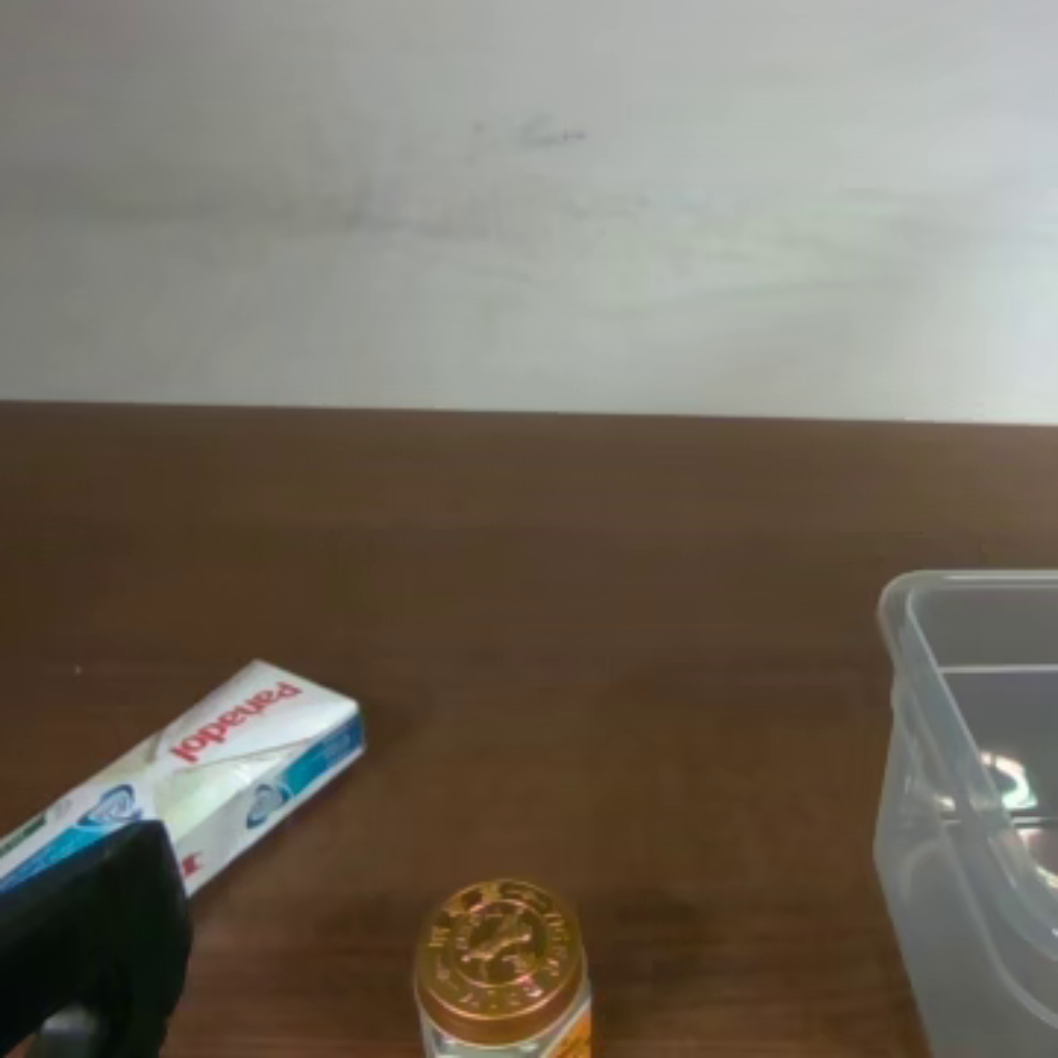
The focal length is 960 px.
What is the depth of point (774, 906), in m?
0.299
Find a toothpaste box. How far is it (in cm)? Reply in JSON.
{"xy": [257, 747], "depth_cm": 31.2}
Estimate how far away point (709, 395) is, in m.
0.645
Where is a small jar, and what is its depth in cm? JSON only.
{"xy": [506, 997], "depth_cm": 21.5}
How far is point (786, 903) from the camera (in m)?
0.301
